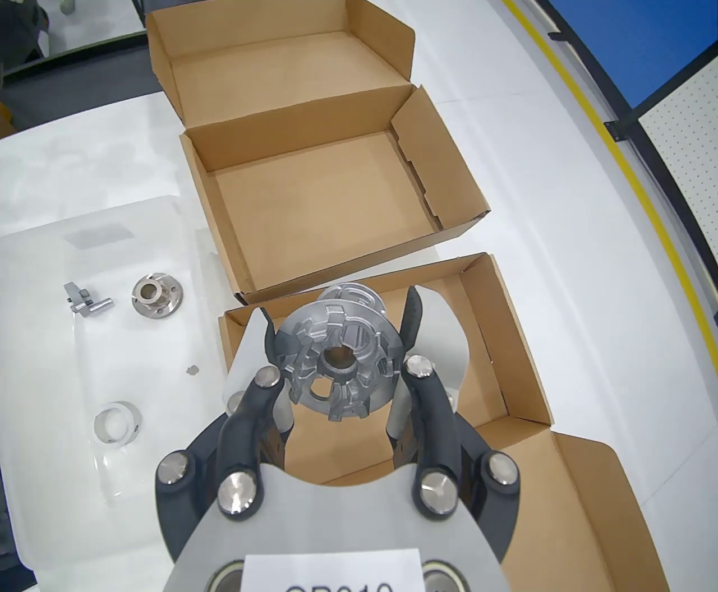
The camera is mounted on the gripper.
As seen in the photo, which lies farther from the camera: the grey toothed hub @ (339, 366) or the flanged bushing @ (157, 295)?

flanged bushing

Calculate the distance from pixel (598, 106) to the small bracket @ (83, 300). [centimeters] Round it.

214

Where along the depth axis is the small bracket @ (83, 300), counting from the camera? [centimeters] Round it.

30

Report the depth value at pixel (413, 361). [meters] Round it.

0.09

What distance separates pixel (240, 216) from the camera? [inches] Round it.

14

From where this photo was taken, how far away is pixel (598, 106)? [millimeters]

1238

